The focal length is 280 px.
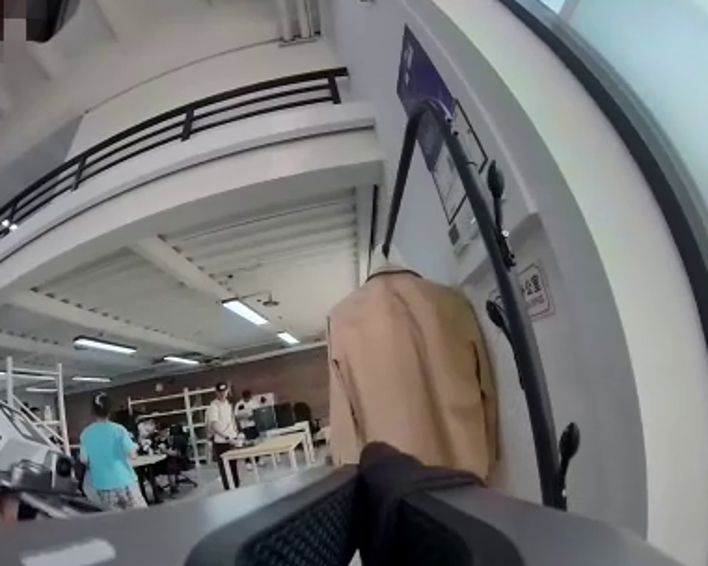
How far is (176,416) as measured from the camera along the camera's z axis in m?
4.587

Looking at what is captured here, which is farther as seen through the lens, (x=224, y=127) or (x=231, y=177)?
(x=224, y=127)

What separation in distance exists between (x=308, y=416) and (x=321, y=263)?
2.717 metres

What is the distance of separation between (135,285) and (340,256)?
254.7 centimetres

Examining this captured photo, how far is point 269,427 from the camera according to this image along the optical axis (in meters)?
4.219

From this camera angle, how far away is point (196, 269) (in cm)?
299.4

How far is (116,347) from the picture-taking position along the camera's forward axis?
3924 mm

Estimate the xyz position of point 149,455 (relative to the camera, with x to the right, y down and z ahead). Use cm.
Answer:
(-350.4, 272.6, 362.4)

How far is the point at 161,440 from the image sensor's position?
4.007 metres

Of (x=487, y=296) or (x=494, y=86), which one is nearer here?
(x=494, y=86)

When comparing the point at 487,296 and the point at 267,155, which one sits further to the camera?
the point at 267,155

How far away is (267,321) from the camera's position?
14.053 feet

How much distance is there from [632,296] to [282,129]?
194.3 centimetres

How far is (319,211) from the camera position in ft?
8.511

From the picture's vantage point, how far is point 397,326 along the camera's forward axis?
35.57 inches

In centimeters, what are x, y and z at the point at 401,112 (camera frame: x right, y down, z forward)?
(19.4, -74.3, 114.8)

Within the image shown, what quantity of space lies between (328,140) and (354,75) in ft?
2.509

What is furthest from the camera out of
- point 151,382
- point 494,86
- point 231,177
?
point 151,382

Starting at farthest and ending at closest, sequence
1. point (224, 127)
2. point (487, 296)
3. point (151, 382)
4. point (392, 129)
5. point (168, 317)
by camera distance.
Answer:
point (151, 382), point (168, 317), point (224, 127), point (392, 129), point (487, 296)

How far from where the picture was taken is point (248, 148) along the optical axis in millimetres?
1780

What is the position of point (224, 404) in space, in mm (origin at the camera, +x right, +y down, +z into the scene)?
(-2016, 1805, 3861)

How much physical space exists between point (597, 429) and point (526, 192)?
472mm

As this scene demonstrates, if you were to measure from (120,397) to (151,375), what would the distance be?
1046mm
